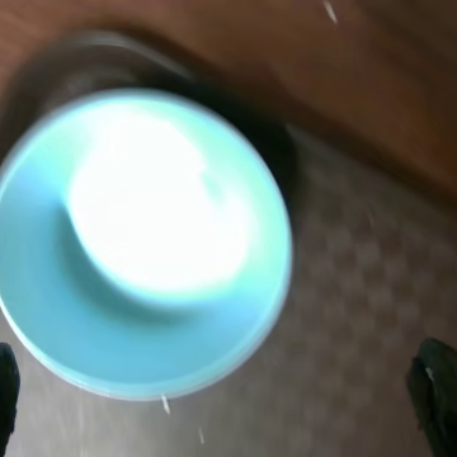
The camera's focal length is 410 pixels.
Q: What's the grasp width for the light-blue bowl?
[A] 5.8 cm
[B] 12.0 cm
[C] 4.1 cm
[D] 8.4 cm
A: B
